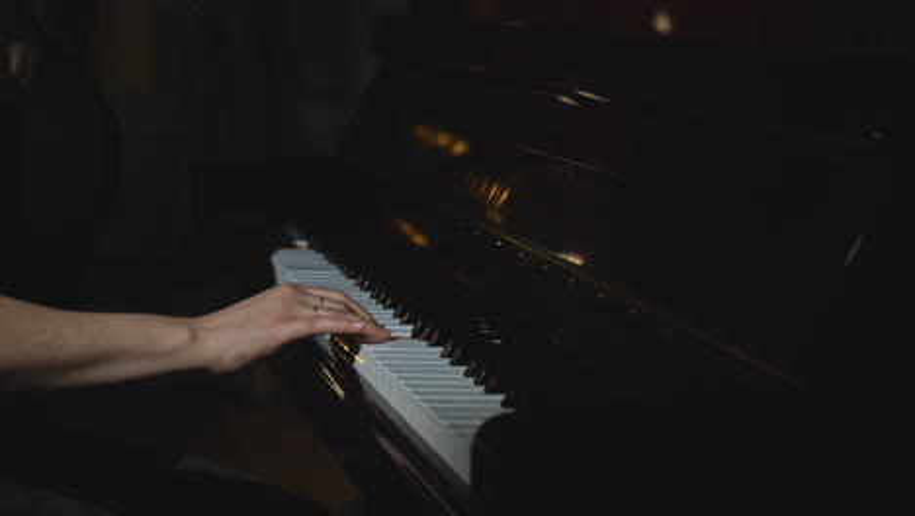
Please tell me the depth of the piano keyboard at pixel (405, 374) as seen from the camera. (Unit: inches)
Its depth is about 66.4 in.

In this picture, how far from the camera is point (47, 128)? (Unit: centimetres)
Close to 214.3 cm.

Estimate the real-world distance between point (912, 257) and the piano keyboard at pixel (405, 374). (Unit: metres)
Roughly 0.623 m in a straight line.

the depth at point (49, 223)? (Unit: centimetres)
Maybe 220.9 cm.

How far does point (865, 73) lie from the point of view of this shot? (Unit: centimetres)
That's 149.0 cm.

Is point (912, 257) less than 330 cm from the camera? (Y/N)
Y

